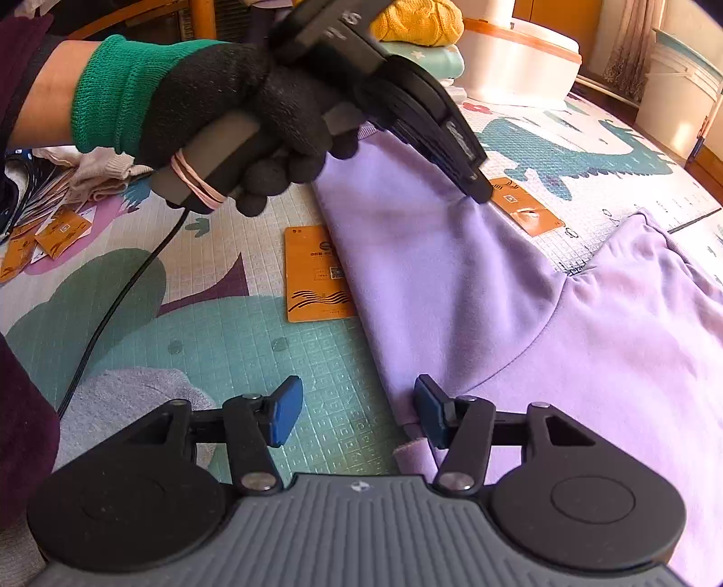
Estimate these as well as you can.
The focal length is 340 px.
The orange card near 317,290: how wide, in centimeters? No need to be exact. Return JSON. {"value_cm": 4}
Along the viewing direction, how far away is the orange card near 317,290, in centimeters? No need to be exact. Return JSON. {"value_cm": 21}
